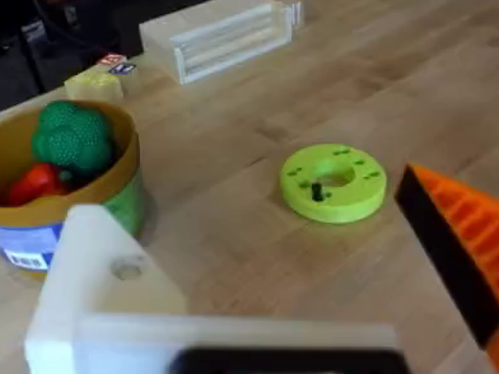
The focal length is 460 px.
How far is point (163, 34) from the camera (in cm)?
64.1
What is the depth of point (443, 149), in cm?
44.6
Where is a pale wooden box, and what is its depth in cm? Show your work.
Position in the image: (203, 38)
Edges: (149, 58), (288, 12)
Apparent size = sqrt((288 - 149)^2 + (58 - 12)^2) = 146 px
True size: about 21.0 cm
Depth = focal length * true size / apparent size = 460 * 21.0 / 146 = 66.2 cm
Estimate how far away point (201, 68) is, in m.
0.636
